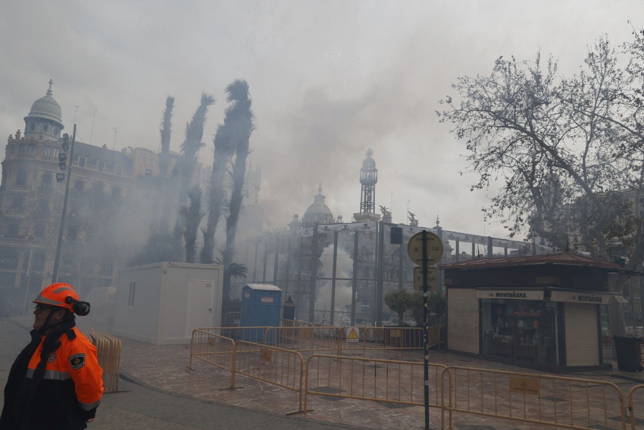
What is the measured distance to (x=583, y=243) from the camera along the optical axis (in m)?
20.5

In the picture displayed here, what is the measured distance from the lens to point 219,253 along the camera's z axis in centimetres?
5869

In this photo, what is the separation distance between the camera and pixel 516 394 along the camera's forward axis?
9.40m

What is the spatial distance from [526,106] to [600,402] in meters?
13.2

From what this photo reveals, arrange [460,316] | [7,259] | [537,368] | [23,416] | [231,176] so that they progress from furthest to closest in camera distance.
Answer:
[7,259], [231,176], [460,316], [537,368], [23,416]

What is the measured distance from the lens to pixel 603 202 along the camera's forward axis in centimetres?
2104

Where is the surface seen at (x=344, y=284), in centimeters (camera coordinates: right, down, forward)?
(183, 570, 3559)

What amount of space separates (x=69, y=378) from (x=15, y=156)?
6191cm

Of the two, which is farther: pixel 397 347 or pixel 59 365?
pixel 397 347

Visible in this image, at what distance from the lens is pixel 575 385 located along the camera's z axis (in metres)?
10.8

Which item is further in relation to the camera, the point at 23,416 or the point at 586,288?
the point at 586,288

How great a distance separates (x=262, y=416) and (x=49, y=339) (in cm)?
491

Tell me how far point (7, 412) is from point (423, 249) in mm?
5717

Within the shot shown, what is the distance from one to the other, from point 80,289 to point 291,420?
49163 millimetres

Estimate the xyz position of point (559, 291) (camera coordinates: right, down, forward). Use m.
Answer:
(7.32, 2.35, 13.38)

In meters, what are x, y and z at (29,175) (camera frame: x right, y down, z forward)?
(-36.15, -4.90, 52.96)

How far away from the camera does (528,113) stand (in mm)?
18780

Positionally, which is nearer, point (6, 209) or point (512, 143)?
point (512, 143)

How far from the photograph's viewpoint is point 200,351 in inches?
474

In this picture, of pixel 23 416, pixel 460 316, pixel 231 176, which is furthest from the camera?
pixel 231 176

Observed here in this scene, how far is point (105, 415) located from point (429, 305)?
47.9 ft

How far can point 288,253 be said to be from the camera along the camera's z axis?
1093 inches

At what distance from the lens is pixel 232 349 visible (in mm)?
11927
